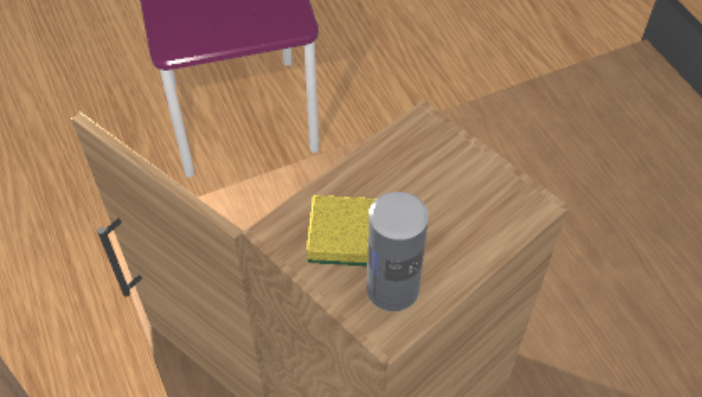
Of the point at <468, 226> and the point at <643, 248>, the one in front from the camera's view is the point at <468, 226>.
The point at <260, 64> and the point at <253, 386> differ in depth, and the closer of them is the point at <253, 386>.
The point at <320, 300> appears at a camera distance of 0.88 meters.
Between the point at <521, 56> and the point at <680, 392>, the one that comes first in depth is the point at <680, 392>.
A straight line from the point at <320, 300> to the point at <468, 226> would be 0.18 meters long.
